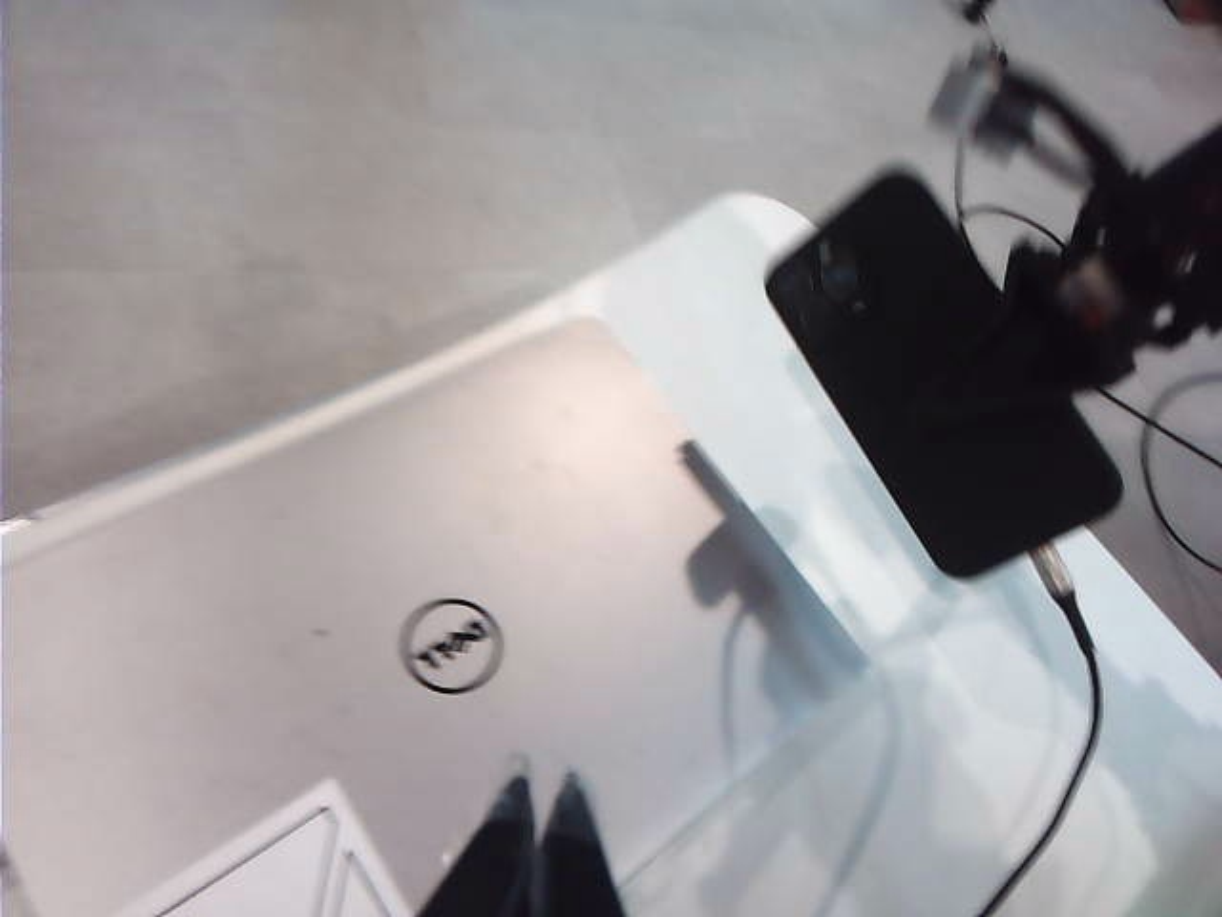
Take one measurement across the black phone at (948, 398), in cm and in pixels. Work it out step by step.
Physical size ~ 15.6 cm
Edges: (830, 218), (1042, 541)
Size in the image = sqrt((1042 - 830)**2 + (541 - 218)**2) = 386 px
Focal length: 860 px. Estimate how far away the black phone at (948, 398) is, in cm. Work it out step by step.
Depth = focal length * physical size / size in the image = 860 * 15.6 / 386 = 34.8 cm
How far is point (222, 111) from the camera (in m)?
1.368
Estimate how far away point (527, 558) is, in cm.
38.9
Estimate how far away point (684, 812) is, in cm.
35.6
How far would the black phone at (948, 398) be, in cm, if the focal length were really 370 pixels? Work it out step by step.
Depth = focal length * physical size / size in the image = 370 * 15.6 / 386 = 15.0 cm
